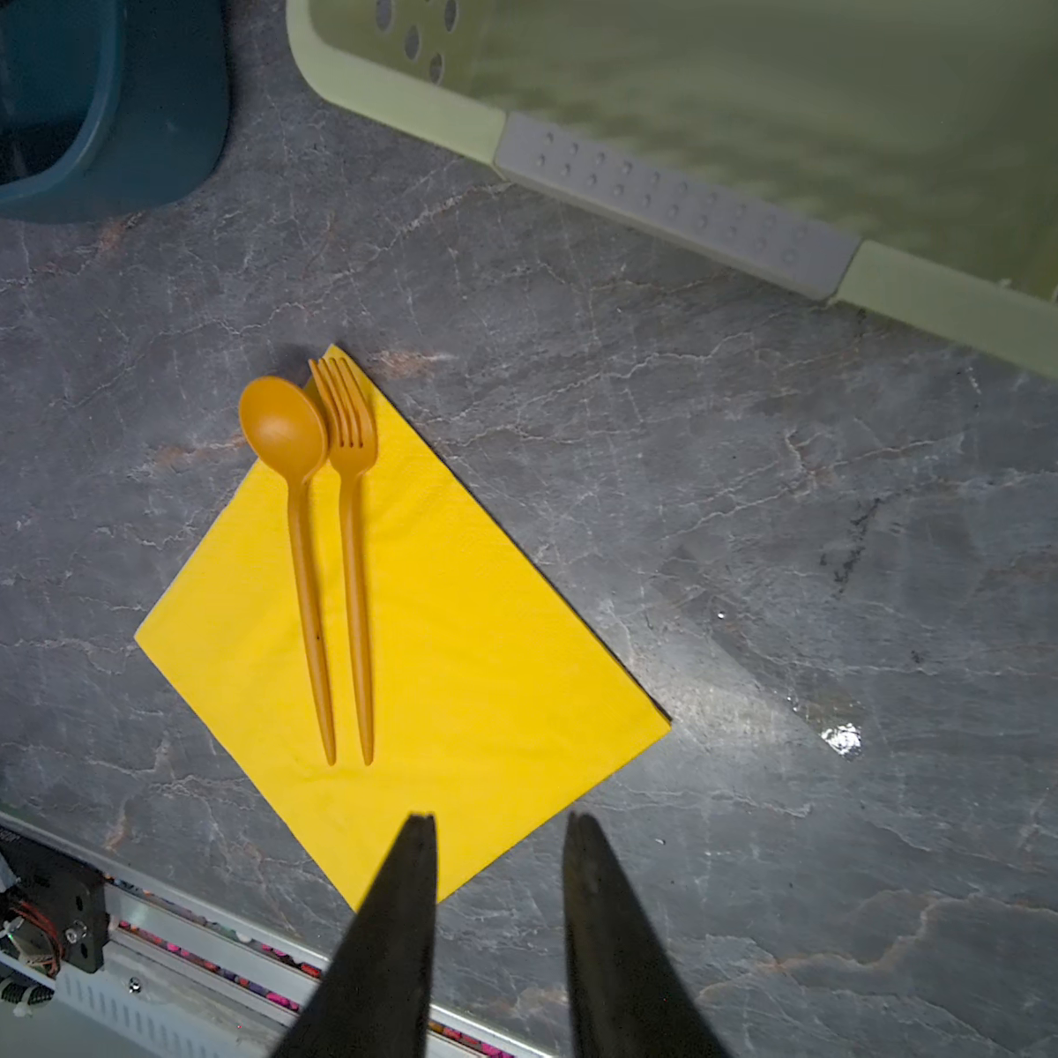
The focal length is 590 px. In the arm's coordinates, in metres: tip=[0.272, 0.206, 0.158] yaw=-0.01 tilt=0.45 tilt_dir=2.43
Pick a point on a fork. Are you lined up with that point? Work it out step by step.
Fork: pixel (339, 387)
Going straight down, the gripper lands at: (491, 848)
Offset right in the picture: about -0.120 m
Offset up in the picture: about 0.070 m
Picture right, in the arm's axes = (cos(yaw), sin(yaw)) = (cos(-0.01), sin(-0.01)) = (1.000, -0.010)
Picture up, in the arm's axes = (-sin(yaw), cos(yaw)) = (0.010, 1.000)
Move = offset right * picture right + offset up * picture up = -0.120 * (1.000, -0.010) + 0.070 * (0.010, 1.000) = (-0.119, 0.071) m
New position = tip + move = (0.272, 0.206) + (-0.119, 0.071) = (0.153, 0.277) m
Distance to move = sqrt((-0.119)^2 + 0.071^2) = 0.139 m
Lined up (within 0.02 m)? 0.139 >= 0.02, so no
